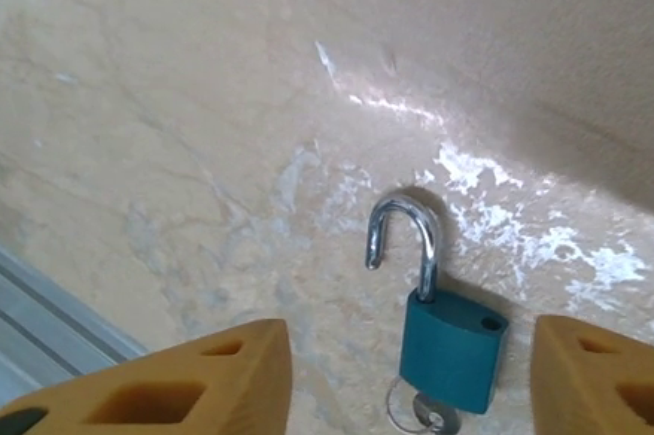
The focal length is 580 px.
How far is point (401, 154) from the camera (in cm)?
14.0
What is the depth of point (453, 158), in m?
0.13
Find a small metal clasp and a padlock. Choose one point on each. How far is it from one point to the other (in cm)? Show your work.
Small metal clasp: at (392, 203), depth: about 14.1 cm
Padlock: at (452, 344), depth: about 13.6 cm
Difference across the image: about 3.6 cm
Depth difference = 14.1 - 13.6 = 0.5 cm
Straight-line distance = sqrt(difference across the image^2 + depth difference^2) = sqrt(3.6^2 + 0.5^2) = 3.6 cm
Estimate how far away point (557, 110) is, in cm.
11.9
